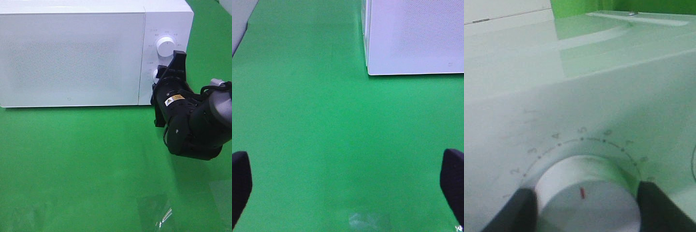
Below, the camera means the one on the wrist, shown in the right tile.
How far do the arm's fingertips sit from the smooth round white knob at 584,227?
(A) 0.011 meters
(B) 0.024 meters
(A)

